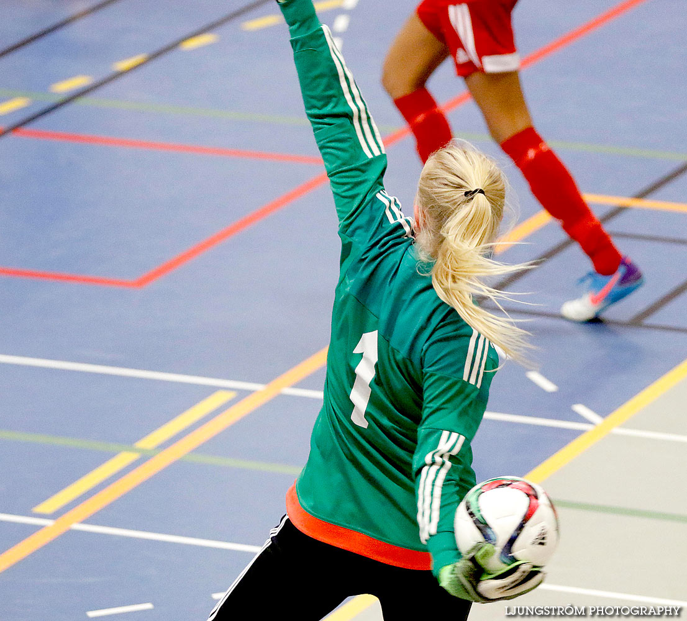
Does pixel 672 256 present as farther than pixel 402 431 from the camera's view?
Yes

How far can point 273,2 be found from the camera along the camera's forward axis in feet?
65.4

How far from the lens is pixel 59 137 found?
15492 millimetres

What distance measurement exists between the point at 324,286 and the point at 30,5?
322 inches

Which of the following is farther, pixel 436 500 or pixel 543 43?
pixel 543 43

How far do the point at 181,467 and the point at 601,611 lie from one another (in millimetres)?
2125

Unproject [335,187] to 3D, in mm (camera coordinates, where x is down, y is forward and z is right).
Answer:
(-282, 5871, -19)

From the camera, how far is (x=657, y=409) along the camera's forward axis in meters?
10.4

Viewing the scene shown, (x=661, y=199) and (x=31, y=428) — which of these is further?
(x=661, y=199)

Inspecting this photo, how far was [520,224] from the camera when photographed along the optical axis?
13.5 meters

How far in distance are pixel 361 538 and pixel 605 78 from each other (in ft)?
38.1

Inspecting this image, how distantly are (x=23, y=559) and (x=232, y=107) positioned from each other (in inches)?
315

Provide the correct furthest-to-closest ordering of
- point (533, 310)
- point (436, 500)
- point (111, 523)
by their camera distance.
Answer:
point (533, 310) > point (111, 523) > point (436, 500)

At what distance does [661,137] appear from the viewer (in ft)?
50.4

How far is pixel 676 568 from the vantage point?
846 centimetres

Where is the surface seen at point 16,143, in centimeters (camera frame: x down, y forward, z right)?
(-100, 1533, -196)

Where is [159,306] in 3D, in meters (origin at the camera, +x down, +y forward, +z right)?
(-0.02, 11.88, -0.85)

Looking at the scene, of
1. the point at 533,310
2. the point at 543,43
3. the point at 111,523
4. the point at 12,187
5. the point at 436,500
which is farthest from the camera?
the point at 543,43

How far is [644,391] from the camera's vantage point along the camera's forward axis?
35.0 ft

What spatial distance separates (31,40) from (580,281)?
7.83 metres

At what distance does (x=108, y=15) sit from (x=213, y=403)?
31.0ft

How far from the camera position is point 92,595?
26.8ft

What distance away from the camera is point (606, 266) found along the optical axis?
1128cm
